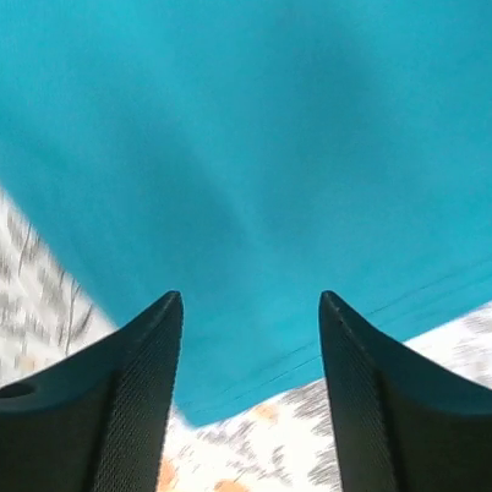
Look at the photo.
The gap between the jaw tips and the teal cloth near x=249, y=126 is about 8.4 centimetres.
